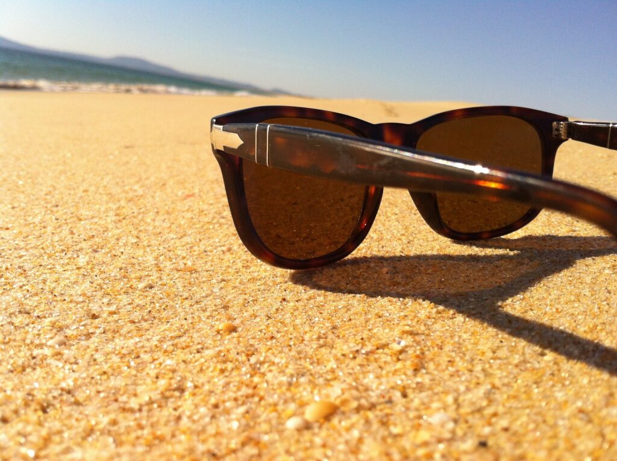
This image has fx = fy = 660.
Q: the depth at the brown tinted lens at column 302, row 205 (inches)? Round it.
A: 8 inches from the camera.
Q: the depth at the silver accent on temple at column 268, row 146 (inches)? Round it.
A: 7 inches from the camera.
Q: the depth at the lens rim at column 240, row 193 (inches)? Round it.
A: 8 inches from the camera.
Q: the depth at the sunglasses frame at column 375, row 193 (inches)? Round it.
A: 8 inches from the camera.
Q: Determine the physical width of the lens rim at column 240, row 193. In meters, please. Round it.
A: Probably around 0.05 meters.
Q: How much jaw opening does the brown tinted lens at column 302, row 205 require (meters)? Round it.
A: That'd be about 0.05 meters.
